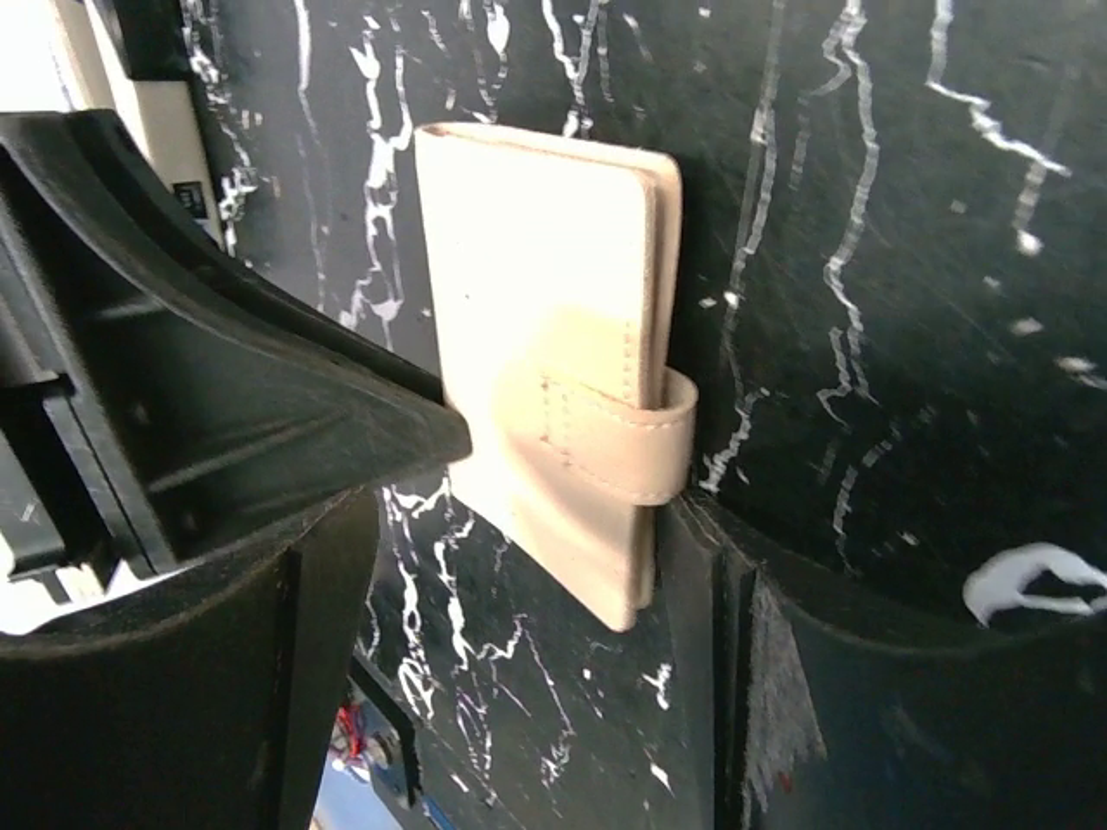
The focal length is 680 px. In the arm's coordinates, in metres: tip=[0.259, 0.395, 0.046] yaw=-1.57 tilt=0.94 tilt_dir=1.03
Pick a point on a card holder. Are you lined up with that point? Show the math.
Card holder: at (550, 229)
Spot straight below the gripper: (555, 481)
Error right in the image: about 0.002 m
Error up in the image: about 0.057 m
Image right, in the arm's axes = (cos(yaw), sin(yaw)) = (cos(-1.57), sin(-1.57)) = (0.001, -1.000)
Image up, in the arm's axes = (-sin(yaw), cos(yaw)) = (1.000, 0.001)
Move = error right * image right + error up * image up = 0.002 * (0.001, -1.000) + 0.057 * (1.000, 0.001) = (0.057, -0.002) m
Goal = tip + move = (0.259, 0.395) + (0.057, -0.002) = (0.316, 0.393) m
Distance to move = sqrt(0.057^2 + (-0.002)^2) = 0.057 m
Lined up (within 0.02 m)? 0.057 >= 0.02, so no
